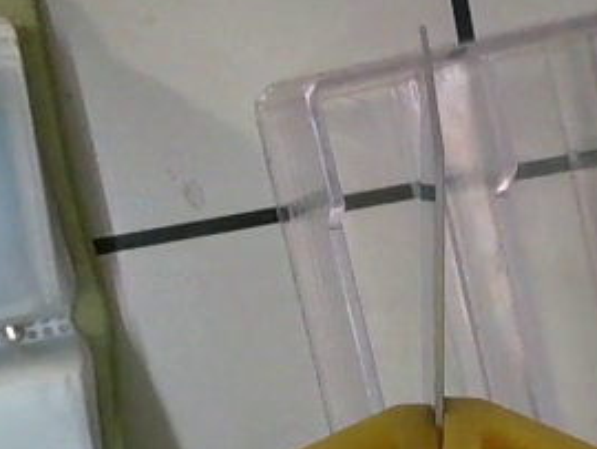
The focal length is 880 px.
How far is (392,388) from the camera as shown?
0.696ft

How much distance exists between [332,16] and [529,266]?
0.245 feet

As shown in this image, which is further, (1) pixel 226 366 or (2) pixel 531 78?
(1) pixel 226 366

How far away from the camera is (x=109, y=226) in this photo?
216 millimetres

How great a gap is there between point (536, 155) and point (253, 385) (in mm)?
87

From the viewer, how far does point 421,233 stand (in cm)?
20.5

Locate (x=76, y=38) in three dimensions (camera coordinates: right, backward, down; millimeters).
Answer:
(-52, -210, -44)

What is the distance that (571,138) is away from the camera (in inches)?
7.76

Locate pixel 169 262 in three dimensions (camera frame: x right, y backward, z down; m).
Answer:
(-0.030, -0.215, 0.008)

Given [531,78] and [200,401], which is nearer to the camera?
[531,78]

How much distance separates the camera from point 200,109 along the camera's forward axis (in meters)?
0.209

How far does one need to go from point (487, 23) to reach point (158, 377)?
0.115 meters

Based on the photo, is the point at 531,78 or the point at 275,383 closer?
the point at 531,78

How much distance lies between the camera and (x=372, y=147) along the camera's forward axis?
0.669ft

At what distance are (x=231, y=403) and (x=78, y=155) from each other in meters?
0.069

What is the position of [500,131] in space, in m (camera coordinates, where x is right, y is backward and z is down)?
(0.047, -0.199, -0.021)

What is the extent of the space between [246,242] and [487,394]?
0.068m

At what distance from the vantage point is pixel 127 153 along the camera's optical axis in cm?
21.3

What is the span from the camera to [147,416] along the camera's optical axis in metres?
0.222

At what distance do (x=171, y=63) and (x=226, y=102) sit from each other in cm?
1.6

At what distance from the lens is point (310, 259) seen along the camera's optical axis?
0.210 m
